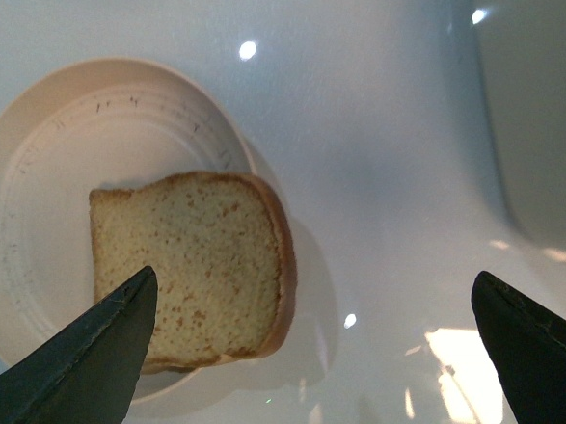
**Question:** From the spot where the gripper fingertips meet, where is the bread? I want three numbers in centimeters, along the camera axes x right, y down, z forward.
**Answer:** -4.6, -0.1, 10.9

